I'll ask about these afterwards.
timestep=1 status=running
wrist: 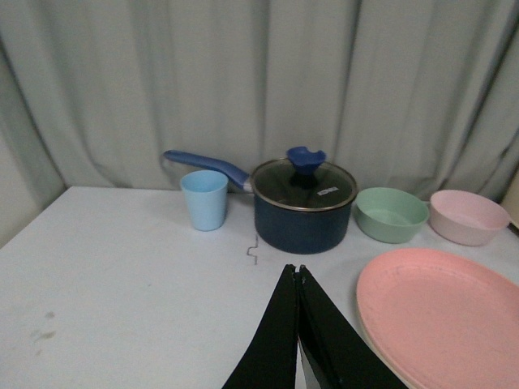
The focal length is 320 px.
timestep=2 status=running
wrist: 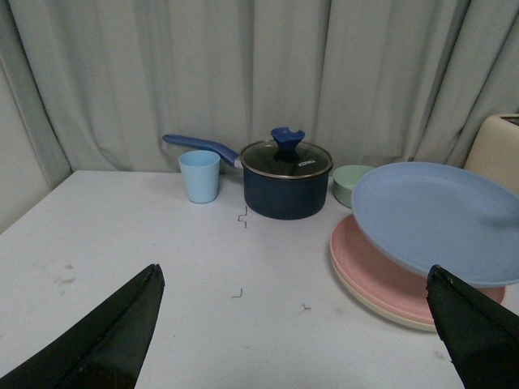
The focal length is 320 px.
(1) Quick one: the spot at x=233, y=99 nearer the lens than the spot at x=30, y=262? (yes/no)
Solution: no
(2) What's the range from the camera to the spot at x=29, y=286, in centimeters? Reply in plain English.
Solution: The camera sees the spot at x=29, y=286 at a depth of 43.7 cm.
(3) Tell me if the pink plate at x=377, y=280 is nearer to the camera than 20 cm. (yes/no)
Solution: no
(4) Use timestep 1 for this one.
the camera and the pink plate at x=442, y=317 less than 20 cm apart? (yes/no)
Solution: no
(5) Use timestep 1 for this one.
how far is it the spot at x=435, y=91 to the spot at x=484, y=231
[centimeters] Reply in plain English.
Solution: The distance of the spot at x=435, y=91 from the spot at x=484, y=231 is about 23.4 cm.
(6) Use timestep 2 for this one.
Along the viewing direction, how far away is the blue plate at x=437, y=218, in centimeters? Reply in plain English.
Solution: In camera coordinates, the blue plate at x=437, y=218 has a depth of 43.9 cm.
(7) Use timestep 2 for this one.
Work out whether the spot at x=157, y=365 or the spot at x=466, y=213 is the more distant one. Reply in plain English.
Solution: For the spot at x=157, y=365 versus the spot at x=466, y=213, the deeper object is the spot at x=466, y=213.
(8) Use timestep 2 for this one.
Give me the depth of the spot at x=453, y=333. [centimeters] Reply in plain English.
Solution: Relative to the camera, the spot at x=453, y=333 sits at a depth of 8.8 cm.
